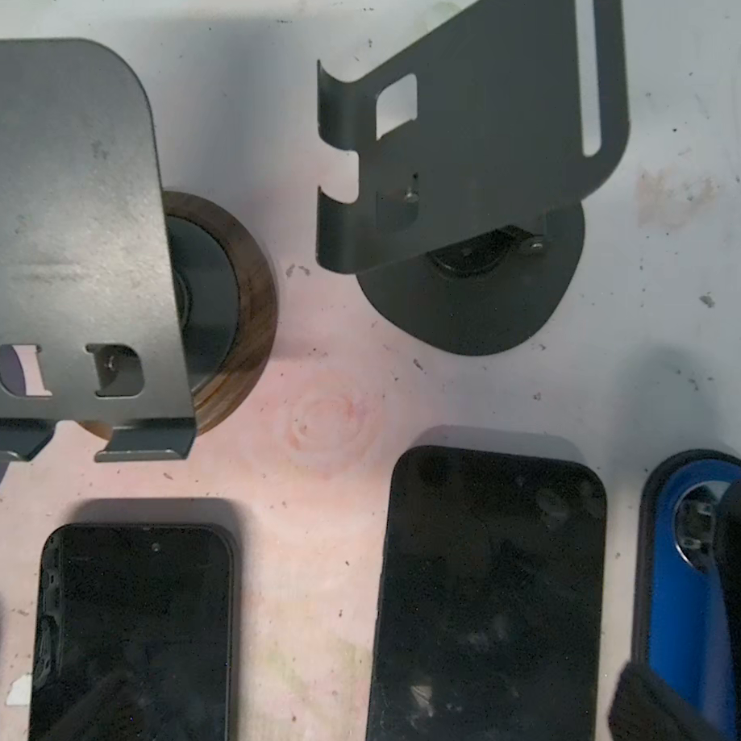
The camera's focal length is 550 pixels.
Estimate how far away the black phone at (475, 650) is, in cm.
17.7
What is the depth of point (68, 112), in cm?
13.4
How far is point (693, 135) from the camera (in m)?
0.207
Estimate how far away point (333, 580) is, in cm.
19.4
